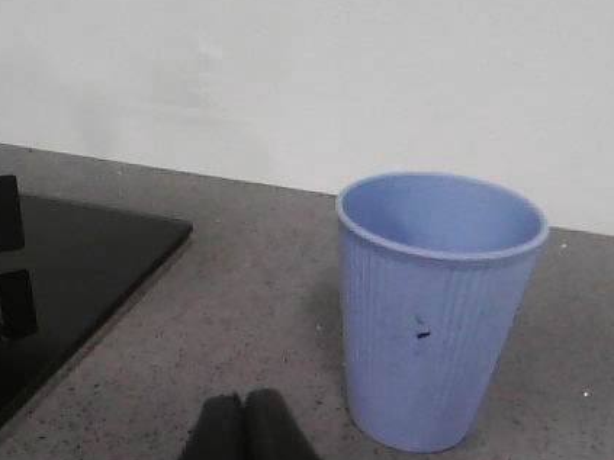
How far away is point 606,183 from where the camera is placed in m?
0.521

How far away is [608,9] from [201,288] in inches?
12.33

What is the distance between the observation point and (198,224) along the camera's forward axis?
51.1cm

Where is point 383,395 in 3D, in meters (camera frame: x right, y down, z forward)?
(0.032, 0.070, 0.301)

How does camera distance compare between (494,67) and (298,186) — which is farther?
(298,186)

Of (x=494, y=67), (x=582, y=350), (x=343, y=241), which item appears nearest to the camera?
(x=343, y=241)

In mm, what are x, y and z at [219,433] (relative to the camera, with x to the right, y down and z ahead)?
(-12, 28, 95)

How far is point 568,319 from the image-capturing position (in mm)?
425

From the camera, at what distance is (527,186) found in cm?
53.6

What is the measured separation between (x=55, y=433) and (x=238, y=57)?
0.329 meters

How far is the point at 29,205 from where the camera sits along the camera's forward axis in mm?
504

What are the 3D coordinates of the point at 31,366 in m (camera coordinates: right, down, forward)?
(-0.137, 0.068, 0.344)

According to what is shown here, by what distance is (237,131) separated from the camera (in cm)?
57.2

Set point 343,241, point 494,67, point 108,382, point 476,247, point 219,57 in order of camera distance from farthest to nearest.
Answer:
point 219,57 → point 494,67 → point 108,382 → point 476,247 → point 343,241

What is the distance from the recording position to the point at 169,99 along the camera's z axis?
573mm

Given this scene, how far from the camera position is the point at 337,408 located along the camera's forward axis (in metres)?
0.339

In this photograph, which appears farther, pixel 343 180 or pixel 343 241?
pixel 343 180

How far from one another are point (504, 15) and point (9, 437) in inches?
15.76

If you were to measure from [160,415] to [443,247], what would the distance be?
0.503 ft

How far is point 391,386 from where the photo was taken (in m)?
0.296

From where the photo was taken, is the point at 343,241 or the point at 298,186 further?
the point at 298,186

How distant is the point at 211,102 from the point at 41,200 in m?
0.153

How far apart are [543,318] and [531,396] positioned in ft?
0.250
